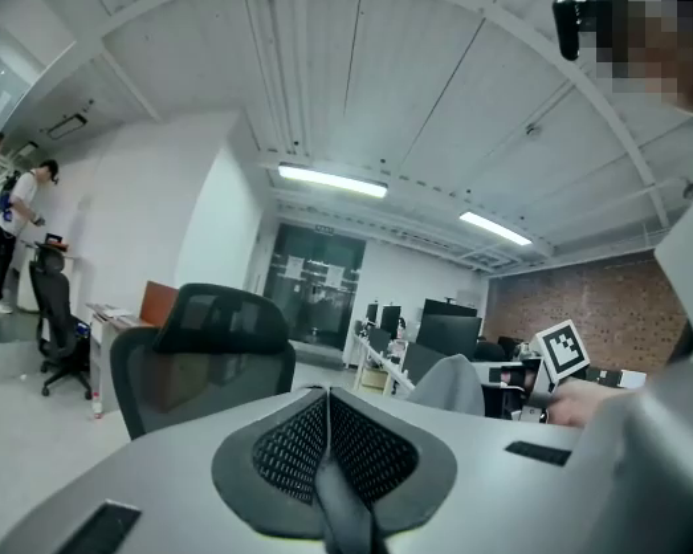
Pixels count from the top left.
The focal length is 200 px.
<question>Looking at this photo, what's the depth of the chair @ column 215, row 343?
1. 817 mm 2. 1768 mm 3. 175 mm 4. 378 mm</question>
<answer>4</answer>
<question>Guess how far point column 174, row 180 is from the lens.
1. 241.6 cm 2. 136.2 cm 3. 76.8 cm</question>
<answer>2</answer>
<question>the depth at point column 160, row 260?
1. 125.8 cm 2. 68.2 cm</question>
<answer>1</answer>
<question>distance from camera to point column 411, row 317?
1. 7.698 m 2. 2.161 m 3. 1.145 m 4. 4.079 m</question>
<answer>4</answer>
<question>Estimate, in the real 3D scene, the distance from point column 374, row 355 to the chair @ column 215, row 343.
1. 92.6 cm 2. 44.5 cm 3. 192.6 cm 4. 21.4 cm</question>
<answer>3</answer>
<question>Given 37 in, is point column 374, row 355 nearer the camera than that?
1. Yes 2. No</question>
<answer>2</answer>
